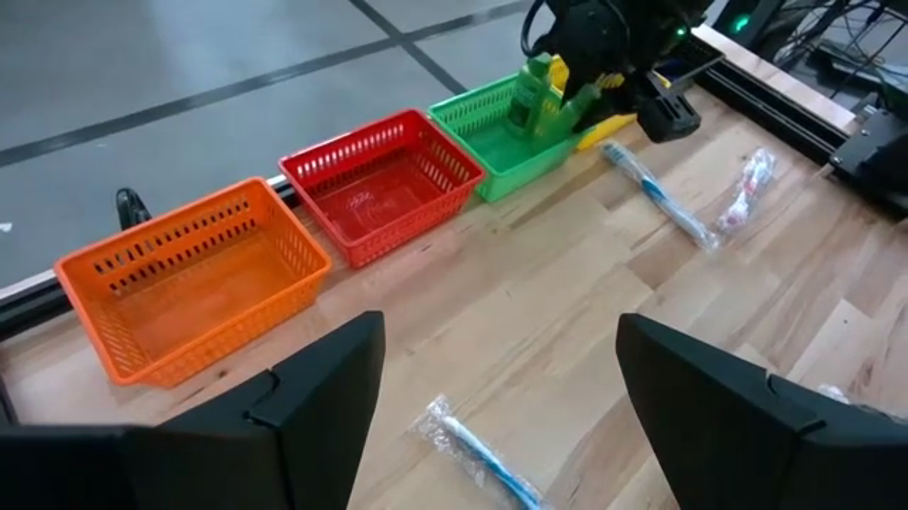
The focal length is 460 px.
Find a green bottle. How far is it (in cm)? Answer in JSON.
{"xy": [534, 82], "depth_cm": 49.0}
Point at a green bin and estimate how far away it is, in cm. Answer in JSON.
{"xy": [471, 114], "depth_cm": 52.4}
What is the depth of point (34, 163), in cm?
141.1
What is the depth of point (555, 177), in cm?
51.8
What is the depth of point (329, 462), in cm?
7.6
